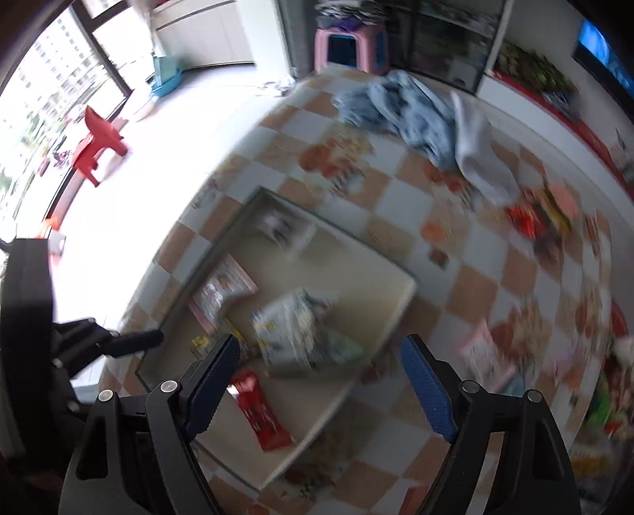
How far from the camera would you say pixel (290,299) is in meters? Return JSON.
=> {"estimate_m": 0.216}
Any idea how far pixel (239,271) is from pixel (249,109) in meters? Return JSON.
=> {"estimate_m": 1.344}
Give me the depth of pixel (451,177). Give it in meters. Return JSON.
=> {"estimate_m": 0.293}
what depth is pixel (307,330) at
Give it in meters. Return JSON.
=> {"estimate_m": 0.193}
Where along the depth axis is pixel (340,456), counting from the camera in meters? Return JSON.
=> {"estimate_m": 0.212}
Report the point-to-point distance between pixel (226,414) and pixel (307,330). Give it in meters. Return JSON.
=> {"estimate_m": 0.155}
